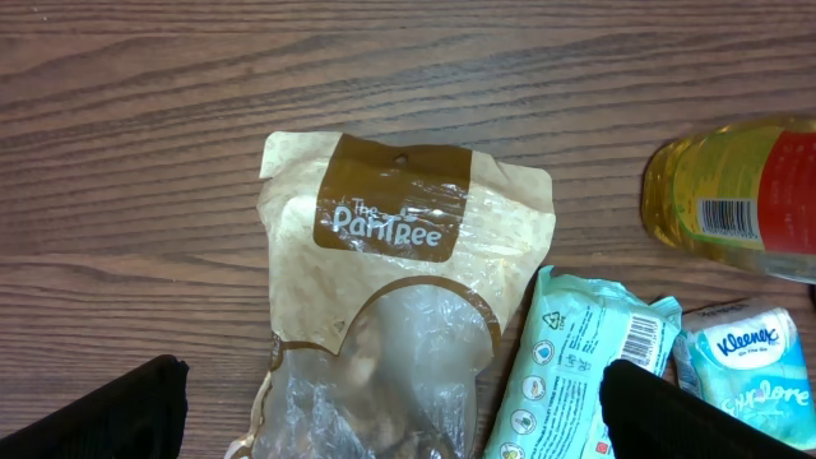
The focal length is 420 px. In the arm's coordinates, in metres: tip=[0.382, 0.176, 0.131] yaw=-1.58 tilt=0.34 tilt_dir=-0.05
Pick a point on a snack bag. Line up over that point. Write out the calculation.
Snack bag: at (397, 255)
Going straight down, the gripper lands at: (402, 278)
Offset right in the image: about -0.003 m
Offset up in the image: about 0.012 m
Image right, in the arm's axes = (cos(yaw), sin(yaw)) = (cos(-1.58), sin(-1.58)) = (-0.009, -1.000)
Image up, in the arm's axes = (-sin(yaw), cos(yaw)) = (1.000, -0.009)
Move = offset right * image right + offset up * image up = -0.003 * (-0.009, -1.000) + 0.012 * (1.000, -0.009) = (0.012, 0.003) m
New position = tip + move = (0.382, 0.176) + (0.012, 0.003) = (0.394, 0.179) m
Length of the move = sqrt(0.012^2 + 0.003^2) = 0.012 m
Lined up before moving (within 0.02 m)? 0.012 < 0.02, so yes
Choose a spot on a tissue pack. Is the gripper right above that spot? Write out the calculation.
Tissue pack: at (747, 364)
Going straight down, the gripper lands at: (402, 278)
Offset right in the image: about 0.171 m
Offset up in the image: about -0.041 m
Image right, in the arm's axes = (cos(yaw), sin(yaw)) = (cos(-1.58), sin(-1.58)) = (-0.009, -1.000)
Image up, in the arm's axes = (-sin(yaw), cos(yaw)) = (1.000, -0.009)
Move = offset right * image right + offset up * image up = 0.171 * (-0.009, -1.000) + (-0.041) * (1.000, -0.009) = (-0.043, -0.171) m
New position = tip + move = (0.382, 0.176) + (-0.043, -0.171) = (0.339, 0.005) m
Length of the move = sqrt((-0.043)^2 + (-0.171)^2) = 0.176 m
Lined up (within 0.02 m)? 0.176 >= 0.02, so no
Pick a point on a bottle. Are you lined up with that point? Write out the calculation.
Bottle: at (732, 198)
Going straight down, the gripper lands at: (402, 278)
Offset right in the image: about 0.131 m
Offset up in the image: about 0.041 m
Image right, in the arm's axes = (cos(yaw), sin(yaw)) = (cos(-1.58), sin(-1.58)) = (-0.009, -1.000)
Image up, in the arm's axes = (-sin(yaw), cos(yaw)) = (1.000, -0.009)
Move = offset right * image right + offset up * image up = 0.131 * (-0.009, -1.000) + 0.041 * (1.000, -0.009) = (0.040, -0.131) m
New position = tip + move = (0.382, 0.176) + (0.040, -0.131) = (0.422, 0.045) m
Length of the move = sqrt(0.040^2 + (-0.131)^2) = 0.137 m
Lined up (within 0.02 m)? 0.137 >= 0.02, so no
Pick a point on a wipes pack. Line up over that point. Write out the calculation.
Wipes pack: at (580, 370)
Going straight down, the gripper lands at: (402, 278)
Offset right in the image: about 0.091 m
Offset up in the image: about -0.048 m
Image right, in the arm's axes = (cos(yaw), sin(yaw)) = (cos(-1.58), sin(-1.58)) = (-0.009, -1.000)
Image up, in the arm's axes = (-sin(yaw), cos(yaw)) = (1.000, -0.009)
Move = offset right * image right + offset up * image up = 0.091 * (-0.009, -1.000) + (-0.048) * (1.000, -0.009) = (-0.049, -0.091) m
New position = tip + move = (0.382, 0.176) + (-0.049, -0.091) = (0.333, 0.085) m
Length of the move = sqrt((-0.049)^2 + (-0.091)^2) = 0.103 m
Lined up before moving (within 0.02 m)? 0.103 >= 0.02, so no
